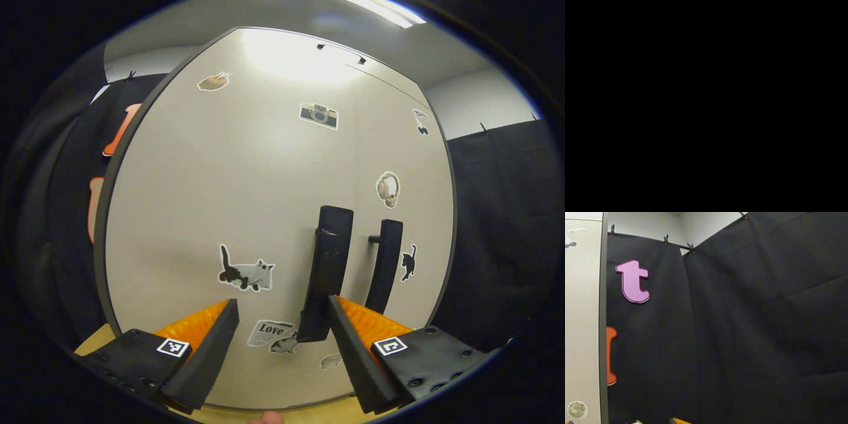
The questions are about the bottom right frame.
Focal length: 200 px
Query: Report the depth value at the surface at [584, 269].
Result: About 36.9 centimeters.
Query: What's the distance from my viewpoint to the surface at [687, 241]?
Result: I'd say 192.8 centimeters.
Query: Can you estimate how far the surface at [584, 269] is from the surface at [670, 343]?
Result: It comes to 66.4 centimeters.
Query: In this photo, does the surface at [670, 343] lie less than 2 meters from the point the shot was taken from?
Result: yes
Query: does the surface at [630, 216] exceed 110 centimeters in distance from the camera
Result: yes
